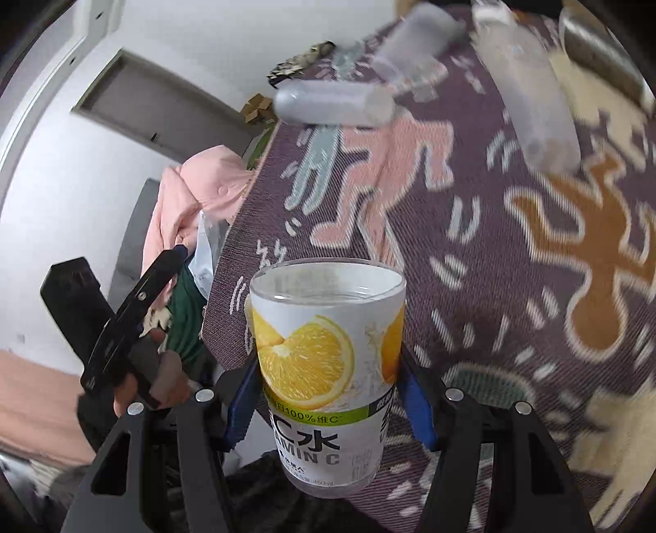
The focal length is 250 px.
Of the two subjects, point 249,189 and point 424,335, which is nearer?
point 424,335

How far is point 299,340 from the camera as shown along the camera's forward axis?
8.1 centimetres

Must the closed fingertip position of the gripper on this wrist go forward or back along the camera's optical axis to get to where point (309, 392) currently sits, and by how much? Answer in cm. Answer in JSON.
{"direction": "back", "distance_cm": 4.5}

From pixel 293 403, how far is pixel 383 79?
42.1 centimetres

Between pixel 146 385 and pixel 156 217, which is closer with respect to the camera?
pixel 146 385

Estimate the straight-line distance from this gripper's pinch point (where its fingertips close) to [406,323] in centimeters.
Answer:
8.6

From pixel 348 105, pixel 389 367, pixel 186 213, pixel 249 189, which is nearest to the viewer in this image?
pixel 389 367

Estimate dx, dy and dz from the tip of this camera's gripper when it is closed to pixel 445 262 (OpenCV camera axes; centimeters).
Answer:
(9.1, -5.1, 5.3)

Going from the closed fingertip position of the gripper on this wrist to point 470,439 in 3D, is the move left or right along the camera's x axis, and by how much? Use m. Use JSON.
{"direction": "right", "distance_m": 0.040}

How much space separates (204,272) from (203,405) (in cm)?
130.5

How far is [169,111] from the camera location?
171.0cm

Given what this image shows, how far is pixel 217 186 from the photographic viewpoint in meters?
1.408

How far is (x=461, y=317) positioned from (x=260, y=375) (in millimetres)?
142

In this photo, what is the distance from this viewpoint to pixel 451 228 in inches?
7.30

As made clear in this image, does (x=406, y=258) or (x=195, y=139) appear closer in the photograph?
(x=406, y=258)

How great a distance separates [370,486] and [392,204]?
260 millimetres

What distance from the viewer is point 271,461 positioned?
34.5 cm

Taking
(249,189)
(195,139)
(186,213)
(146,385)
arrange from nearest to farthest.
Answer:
(146,385)
(249,189)
(186,213)
(195,139)

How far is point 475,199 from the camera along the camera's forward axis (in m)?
0.176

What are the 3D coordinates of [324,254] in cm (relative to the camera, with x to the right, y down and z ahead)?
(-0.3, -2.8, 26.5)

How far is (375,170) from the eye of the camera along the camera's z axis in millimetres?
250

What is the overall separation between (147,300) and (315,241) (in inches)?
7.34

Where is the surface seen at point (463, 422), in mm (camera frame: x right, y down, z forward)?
(42, 44, 61)

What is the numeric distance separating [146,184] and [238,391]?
239.5 cm

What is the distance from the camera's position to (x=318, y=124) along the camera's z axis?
1.166ft

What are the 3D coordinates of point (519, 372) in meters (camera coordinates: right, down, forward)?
(0.129, 0.061, 0.125)

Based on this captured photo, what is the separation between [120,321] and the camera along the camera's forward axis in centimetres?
12.8
